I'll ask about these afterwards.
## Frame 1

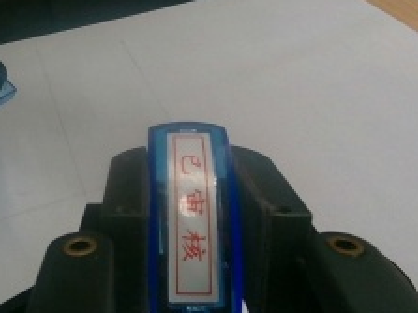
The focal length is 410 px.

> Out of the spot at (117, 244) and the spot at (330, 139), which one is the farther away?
spot at (330, 139)
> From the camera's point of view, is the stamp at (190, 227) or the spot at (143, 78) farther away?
spot at (143, 78)
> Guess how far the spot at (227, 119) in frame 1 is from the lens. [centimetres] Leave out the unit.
37.3
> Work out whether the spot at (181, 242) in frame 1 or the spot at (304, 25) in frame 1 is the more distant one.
spot at (304, 25) in frame 1
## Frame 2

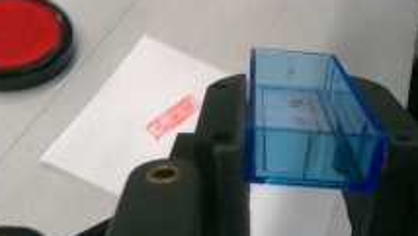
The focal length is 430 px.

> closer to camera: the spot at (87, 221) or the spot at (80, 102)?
spot at (87, 221)
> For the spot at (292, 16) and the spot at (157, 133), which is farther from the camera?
spot at (292, 16)
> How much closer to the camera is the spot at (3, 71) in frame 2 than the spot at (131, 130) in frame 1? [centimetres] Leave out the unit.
12.0
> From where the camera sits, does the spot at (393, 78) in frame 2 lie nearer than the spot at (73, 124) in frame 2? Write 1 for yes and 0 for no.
0
